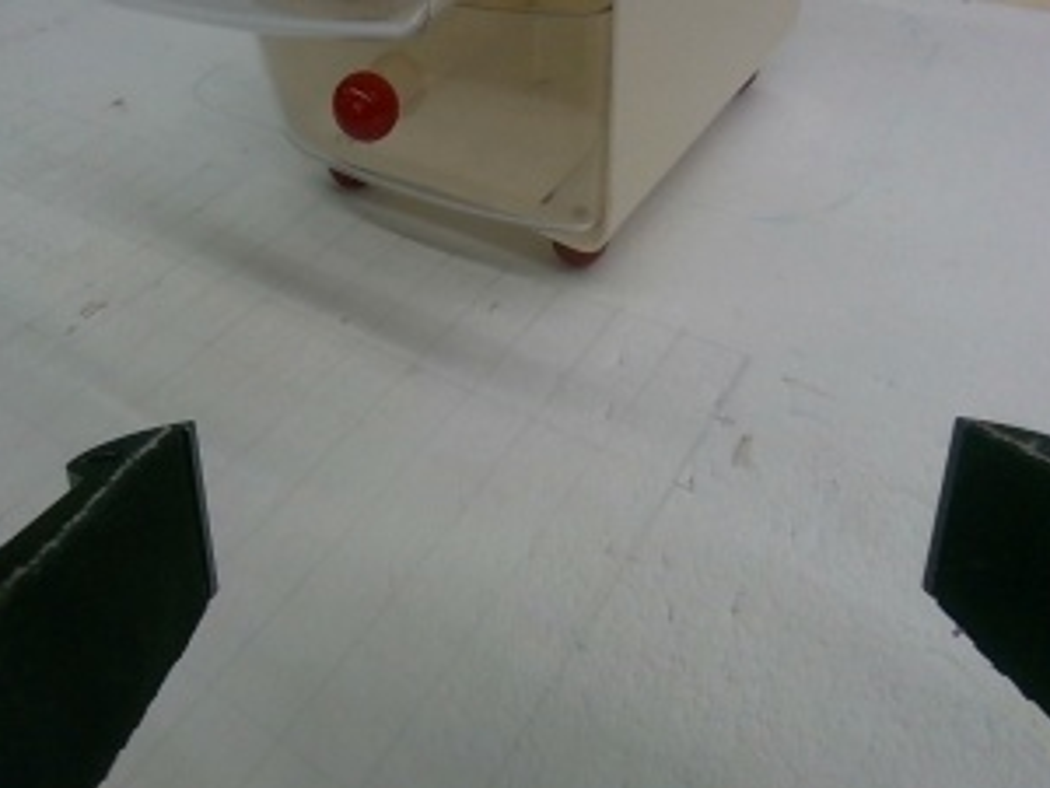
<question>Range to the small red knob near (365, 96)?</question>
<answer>Around 19.3 cm.</answer>
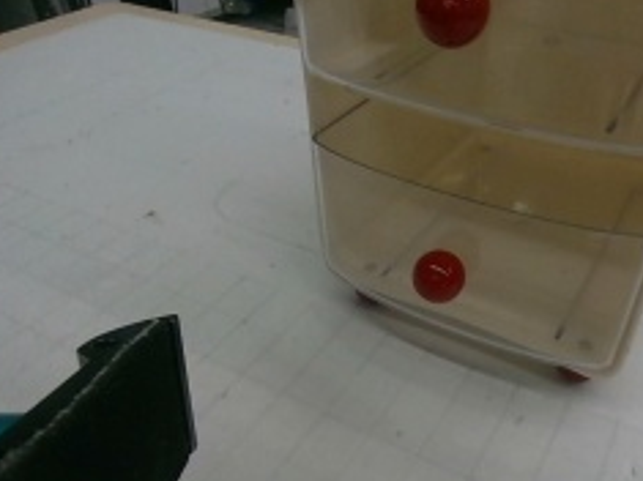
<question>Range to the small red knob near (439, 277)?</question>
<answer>Around 18.9 cm.</answer>
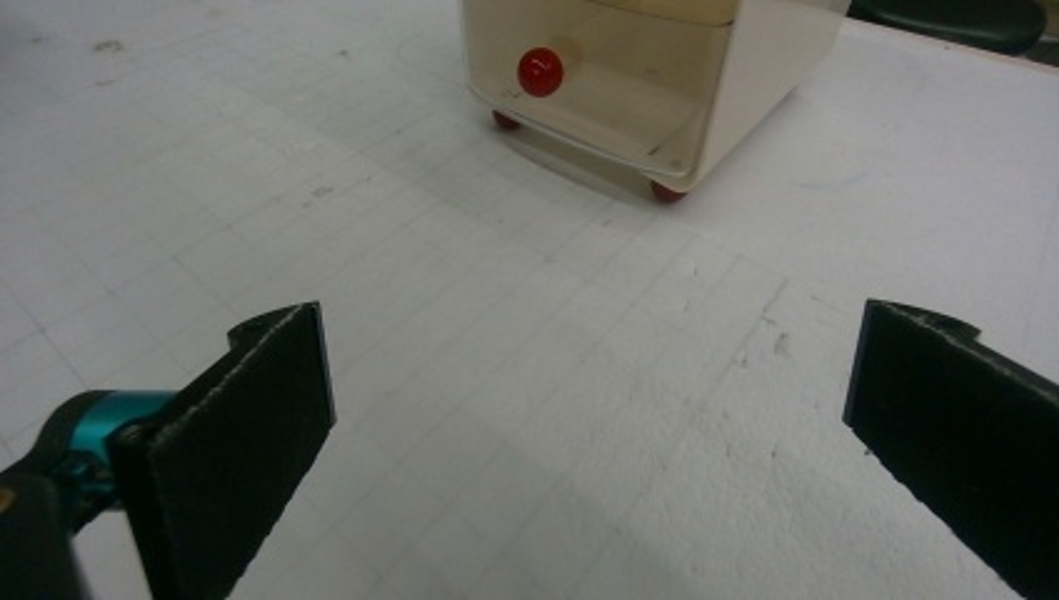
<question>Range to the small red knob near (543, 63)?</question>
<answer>Around 19.7 cm.</answer>
